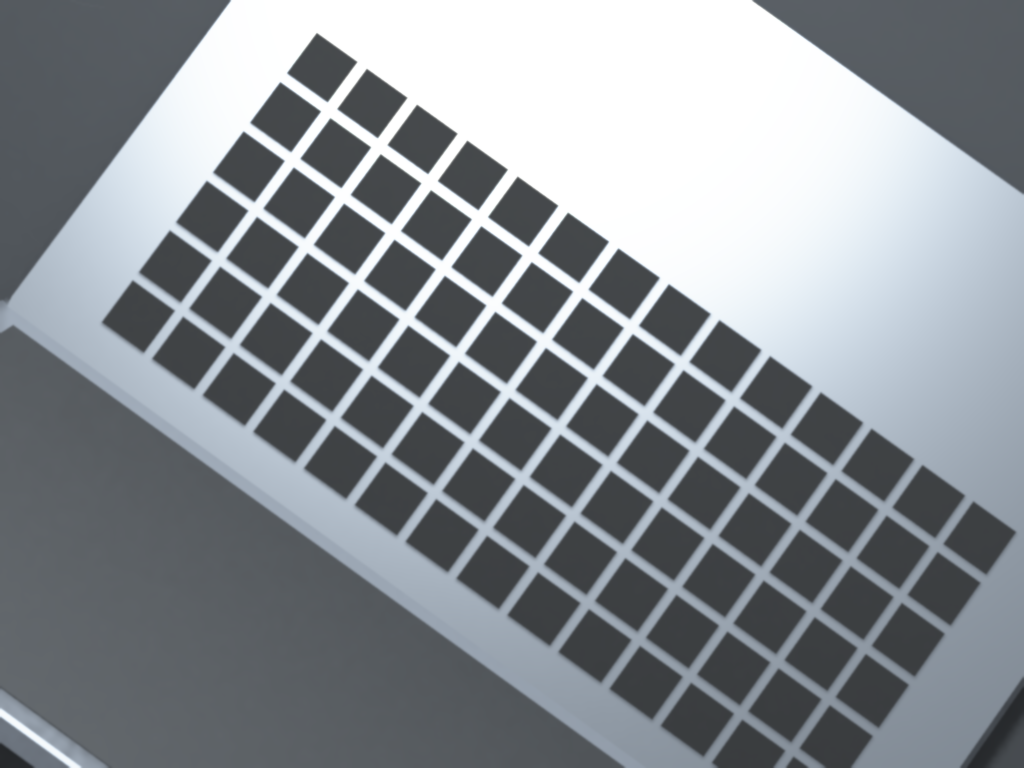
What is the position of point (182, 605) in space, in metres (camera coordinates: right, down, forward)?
(-0.091, 0.061, 0.880)

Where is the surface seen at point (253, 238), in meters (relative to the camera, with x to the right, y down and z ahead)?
(-0.079, -0.044, 0.975)

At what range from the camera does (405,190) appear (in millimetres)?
978

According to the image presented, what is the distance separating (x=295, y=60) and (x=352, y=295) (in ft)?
0.24

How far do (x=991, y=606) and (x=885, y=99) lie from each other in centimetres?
15.9

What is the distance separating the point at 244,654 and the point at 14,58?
22.4cm

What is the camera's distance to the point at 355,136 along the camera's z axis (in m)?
0.98

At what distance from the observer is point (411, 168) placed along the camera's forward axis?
979 millimetres

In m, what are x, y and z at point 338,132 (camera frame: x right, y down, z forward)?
(-0.053, -0.077, 0.979)

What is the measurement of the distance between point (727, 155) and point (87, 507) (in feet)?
0.75

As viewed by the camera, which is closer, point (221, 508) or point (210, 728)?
point (210, 728)

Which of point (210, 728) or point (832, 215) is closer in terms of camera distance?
point (210, 728)

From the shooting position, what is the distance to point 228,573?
35.87 inches

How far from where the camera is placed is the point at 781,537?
0.97 metres

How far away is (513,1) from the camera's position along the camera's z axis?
985 millimetres

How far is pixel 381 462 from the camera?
3.183 feet

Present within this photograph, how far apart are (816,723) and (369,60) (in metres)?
0.24

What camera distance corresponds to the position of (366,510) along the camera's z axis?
96.8 centimetres

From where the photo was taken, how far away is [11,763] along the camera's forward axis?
971mm

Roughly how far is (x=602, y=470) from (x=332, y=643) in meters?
0.11
